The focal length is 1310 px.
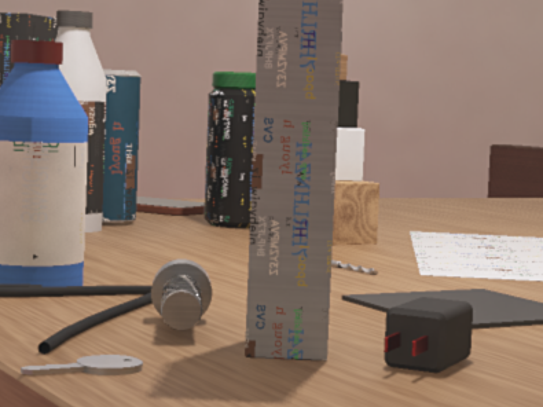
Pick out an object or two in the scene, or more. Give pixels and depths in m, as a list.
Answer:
- bolt [182,293]: 0.613 m
- key [91,366]: 0.543 m

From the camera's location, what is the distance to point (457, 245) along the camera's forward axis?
108.7 cm

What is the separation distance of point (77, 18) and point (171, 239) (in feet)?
0.65

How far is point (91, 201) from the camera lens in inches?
42.31

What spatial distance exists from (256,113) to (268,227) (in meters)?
0.05

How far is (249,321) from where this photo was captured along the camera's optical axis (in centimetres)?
58.6

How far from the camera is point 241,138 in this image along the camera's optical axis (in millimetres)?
1140

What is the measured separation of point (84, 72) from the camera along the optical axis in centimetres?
106.2

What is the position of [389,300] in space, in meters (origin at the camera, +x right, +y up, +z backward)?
(0.068, -0.056, -0.754)

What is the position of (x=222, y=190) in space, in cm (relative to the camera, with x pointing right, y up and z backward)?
(-4.3, 1.1, -114.9)

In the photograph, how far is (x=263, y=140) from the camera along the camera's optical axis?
0.58 m

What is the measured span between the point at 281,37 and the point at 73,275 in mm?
254

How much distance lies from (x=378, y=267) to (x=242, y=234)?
0.686 feet

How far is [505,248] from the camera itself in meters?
1.08

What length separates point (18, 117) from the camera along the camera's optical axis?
0.74 m
